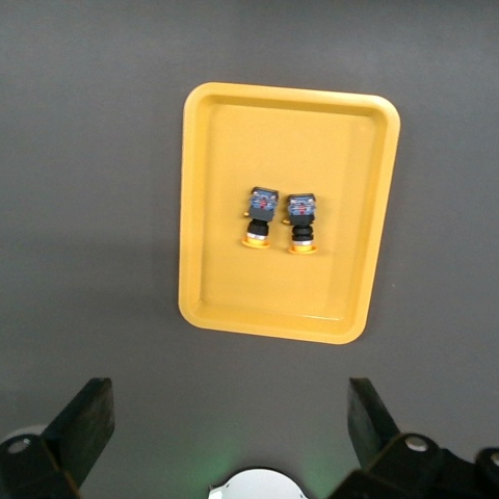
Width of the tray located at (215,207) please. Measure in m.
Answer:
Roughly 0.268 metres
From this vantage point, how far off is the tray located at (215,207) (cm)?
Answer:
Roughly 56.2 centimetres
